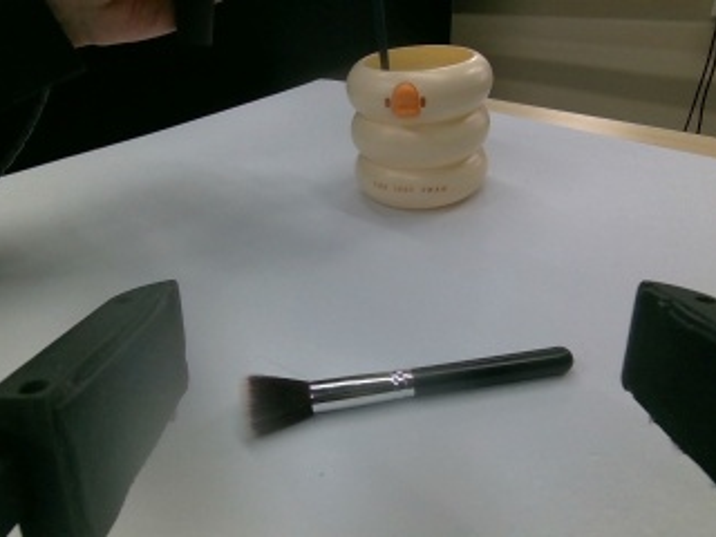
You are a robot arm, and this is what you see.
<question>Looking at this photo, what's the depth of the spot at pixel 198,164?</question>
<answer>Looks like 19.2 inches.</answer>
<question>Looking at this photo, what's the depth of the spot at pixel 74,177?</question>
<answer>Looks like 19.3 inches.</answer>
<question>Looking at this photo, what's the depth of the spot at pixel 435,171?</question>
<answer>Looks like 13.3 inches.</answer>
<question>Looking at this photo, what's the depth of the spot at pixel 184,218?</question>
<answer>Looks like 15.4 inches.</answer>
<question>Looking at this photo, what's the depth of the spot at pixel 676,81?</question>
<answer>Looks like 50.6 inches.</answer>
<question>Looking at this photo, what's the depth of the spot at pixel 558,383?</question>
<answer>Looks like 8.5 inches.</answer>
